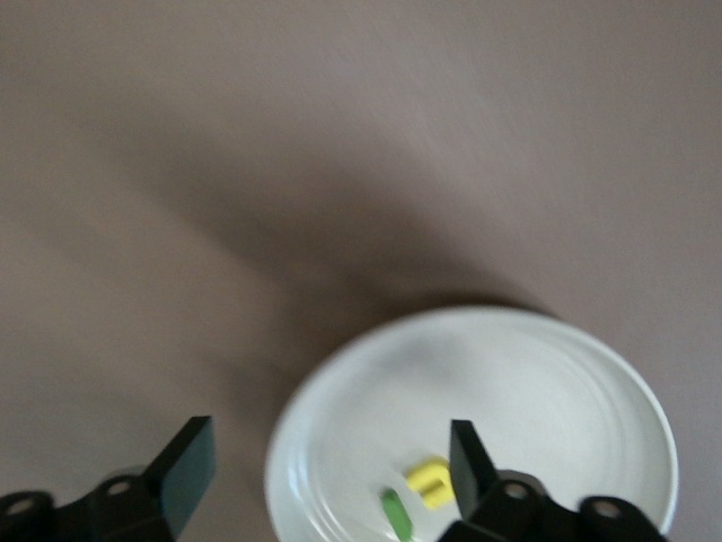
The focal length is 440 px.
**the depth at the surface at [86, 192] (cm)? Number only.**
20.7

**How far does the surface at [296, 521] lie from the point of view of this shot (cm)? Number only.**
22.9

**Which of these is closer to the viewer: the surface at [378, 489] or the surface at [665, 60]?**
surface at [665, 60]

**Tell me the distance from the viewpoint to the surface at [212, 246]. I need it in cm. Number only.**
21.2

**Tell me how far into the scene the surface at [96, 338] sits, measured from the camera. I need it in cm. Number only.**
22.8

**Say the depth of the surface at [314, 140]. I need it in cm. Number only.**
19.7

**Distance from the surface at [665, 60] to the surface at [296, 521] (cm)? Number only.**
27.8

